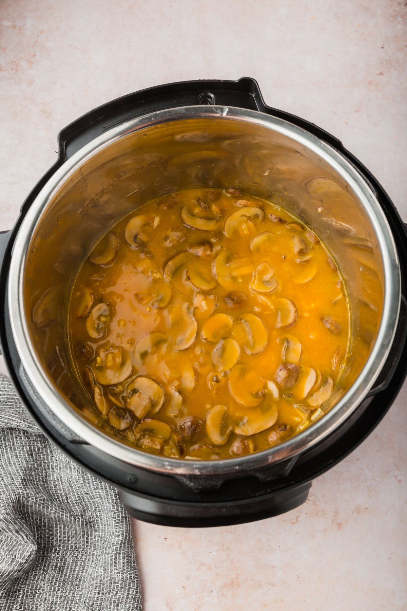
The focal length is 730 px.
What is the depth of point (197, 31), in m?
0.580
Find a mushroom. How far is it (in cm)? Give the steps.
Location: (256, 421)
Opposite edges: (233, 432), (277, 412)
Apparent span = √((277 − 233)² + (432 − 412)²) = 48 px
Real span ≈ 3.2 cm
Depth = focal length × real span / apparent span = 730 × 3.2 / 48 = 48.7 cm
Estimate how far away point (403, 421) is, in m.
0.535
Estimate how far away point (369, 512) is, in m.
0.531
